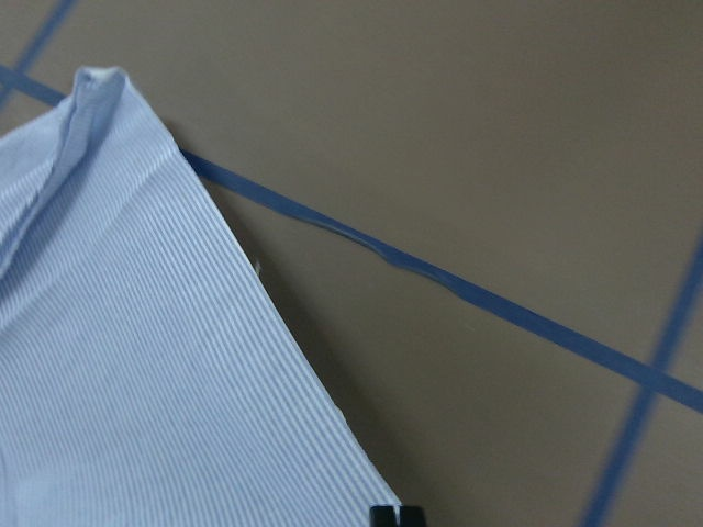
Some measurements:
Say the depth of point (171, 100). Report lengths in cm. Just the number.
29.4

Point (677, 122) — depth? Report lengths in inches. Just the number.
10.8

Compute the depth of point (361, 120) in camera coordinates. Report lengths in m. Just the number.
0.284

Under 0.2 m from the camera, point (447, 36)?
No.

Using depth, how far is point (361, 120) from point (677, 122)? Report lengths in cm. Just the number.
17.0

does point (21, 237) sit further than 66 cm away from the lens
No.

